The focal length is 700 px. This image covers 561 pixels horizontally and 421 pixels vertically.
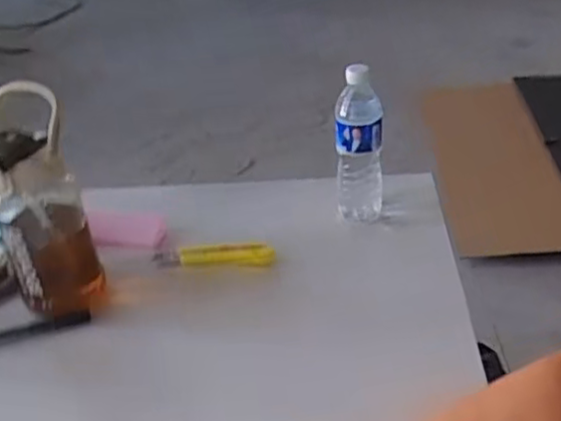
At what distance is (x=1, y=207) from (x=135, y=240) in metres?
0.249

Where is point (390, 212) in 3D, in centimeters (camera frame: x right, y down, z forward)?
(16.5, 0.4, 104.0)

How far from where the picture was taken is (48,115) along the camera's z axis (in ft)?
2.745

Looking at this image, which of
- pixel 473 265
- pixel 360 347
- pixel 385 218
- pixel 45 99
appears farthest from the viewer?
pixel 473 265

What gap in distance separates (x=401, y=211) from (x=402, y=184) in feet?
0.146

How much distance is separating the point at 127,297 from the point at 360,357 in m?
0.321

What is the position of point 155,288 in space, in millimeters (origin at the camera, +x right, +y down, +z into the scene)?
(-166, 104, 936)

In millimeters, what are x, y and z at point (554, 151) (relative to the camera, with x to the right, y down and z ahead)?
(1051, -228, 2633)

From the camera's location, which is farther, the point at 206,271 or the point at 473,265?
the point at 473,265

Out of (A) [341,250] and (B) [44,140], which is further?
(A) [341,250]

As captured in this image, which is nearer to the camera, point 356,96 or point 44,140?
point 44,140

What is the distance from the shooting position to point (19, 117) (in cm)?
84.2

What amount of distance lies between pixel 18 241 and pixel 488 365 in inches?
25.69

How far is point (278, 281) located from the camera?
3.098 ft

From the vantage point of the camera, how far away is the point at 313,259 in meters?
0.994

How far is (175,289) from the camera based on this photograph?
93.6cm

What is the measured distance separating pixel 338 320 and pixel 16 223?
42.5 centimetres

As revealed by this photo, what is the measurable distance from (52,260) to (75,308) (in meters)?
0.071

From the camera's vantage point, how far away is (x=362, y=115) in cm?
97.7

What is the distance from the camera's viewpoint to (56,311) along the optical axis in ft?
2.933

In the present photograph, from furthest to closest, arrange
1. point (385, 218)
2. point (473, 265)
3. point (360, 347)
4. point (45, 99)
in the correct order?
1. point (473, 265)
2. point (385, 218)
3. point (360, 347)
4. point (45, 99)

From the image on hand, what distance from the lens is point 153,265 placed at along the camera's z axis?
100.7cm

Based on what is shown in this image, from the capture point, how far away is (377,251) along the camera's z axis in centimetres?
100.2
